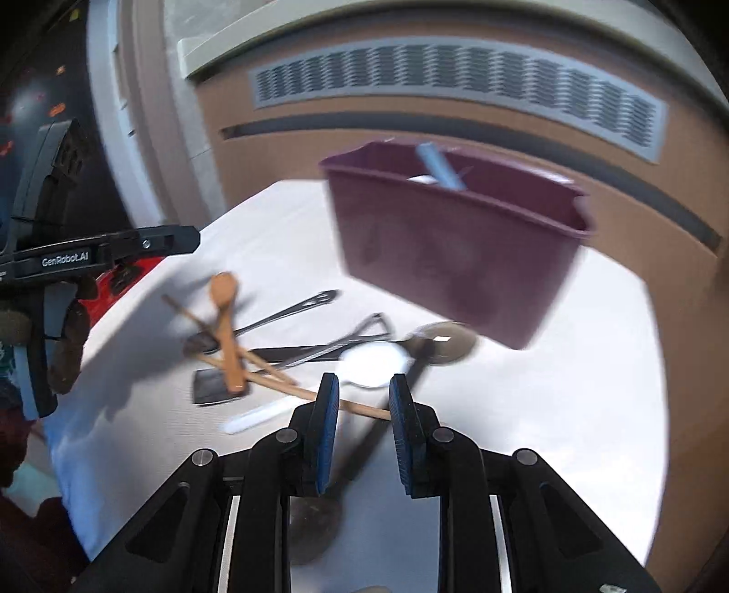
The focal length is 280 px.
Work out how far the point at x=587, y=212 is from the point at x=309, y=546. Use millimeters. Format: JSON Answer: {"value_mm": 240}
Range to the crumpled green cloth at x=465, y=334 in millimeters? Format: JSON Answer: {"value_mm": null}
distance camera the point at x=544, y=184
Use millimeters. Format: JSON Answer: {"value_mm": 156}
From the camera, how far is the white spoon in millimeters? Format: JSON Answer: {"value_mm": 186}
Where in the image do you see a dark ladle handle, and how far from the camera (in millimeters)? Format: JSON Answer: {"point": [371, 443], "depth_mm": 148}
What distance is the light blue handle from the camera at in millimeters? Format: JSON Answer: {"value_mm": 154}
